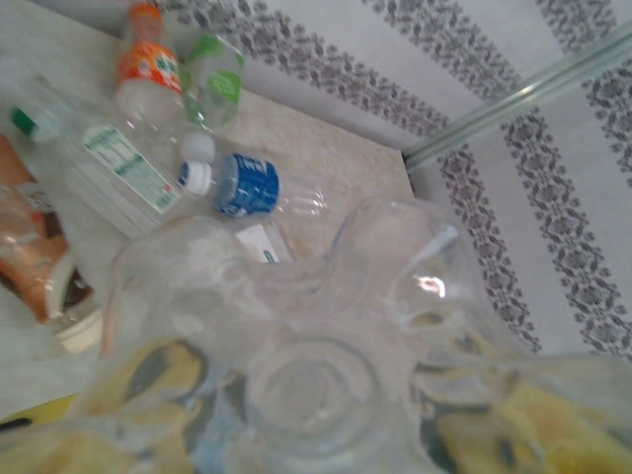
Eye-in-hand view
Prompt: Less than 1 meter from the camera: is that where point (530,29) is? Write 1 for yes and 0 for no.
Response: 1

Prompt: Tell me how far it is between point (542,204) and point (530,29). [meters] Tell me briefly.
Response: The 3D distance between point (542,204) and point (530,29) comes to 0.281 meters.

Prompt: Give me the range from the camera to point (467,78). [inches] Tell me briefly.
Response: The camera sees point (467,78) at a depth of 24.5 inches.

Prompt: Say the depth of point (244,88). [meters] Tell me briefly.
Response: From the viewpoint of this photo, point (244,88) is 0.530 meters away.

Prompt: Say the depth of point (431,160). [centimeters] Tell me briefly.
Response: The camera is separated from point (431,160) by 81.2 centimeters.

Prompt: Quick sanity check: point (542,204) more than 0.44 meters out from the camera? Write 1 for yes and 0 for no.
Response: 1

